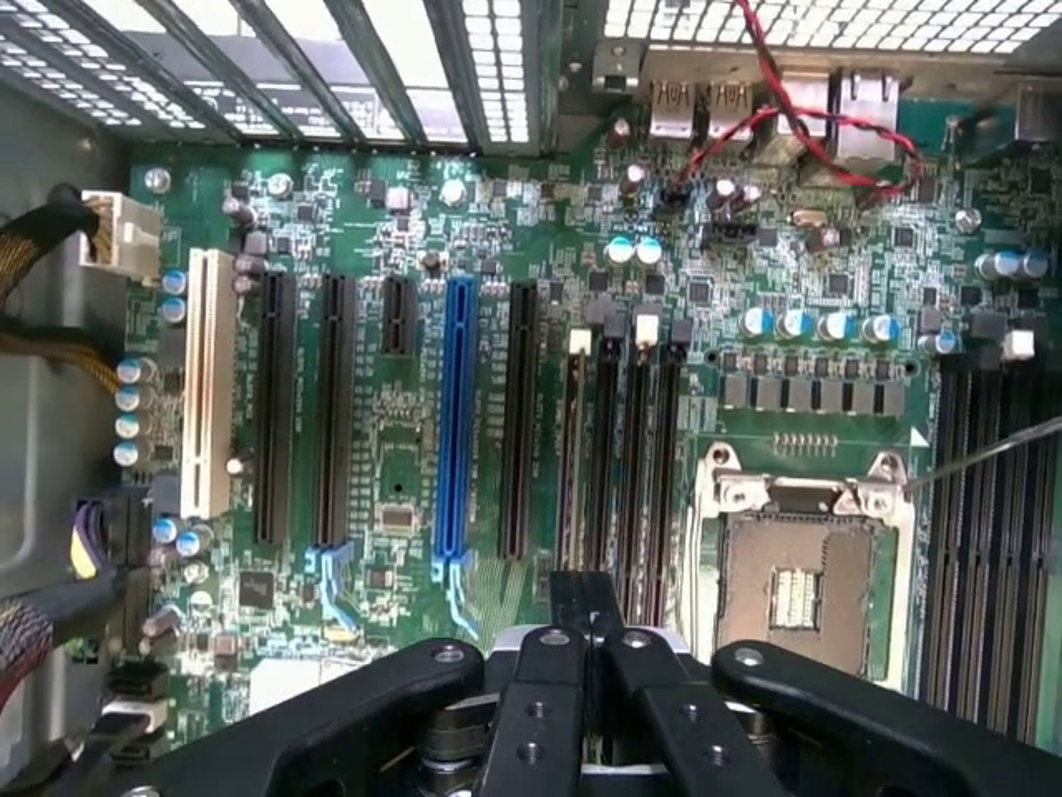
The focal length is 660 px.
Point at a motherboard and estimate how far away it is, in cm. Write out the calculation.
Pixel: (428, 381)
Endpoints: (117, 446), (940, 390)
Size in the image = √((940 − 117)² + (446 − 390)²) = 825 px
True size ≈ 27.3 cm
Distance from the camera = focal length × true size / size in the image = 660 × 27.3 / 825 = 21.8 cm
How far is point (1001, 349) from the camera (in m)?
0.197
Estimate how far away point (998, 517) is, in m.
0.216
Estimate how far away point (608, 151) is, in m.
0.217
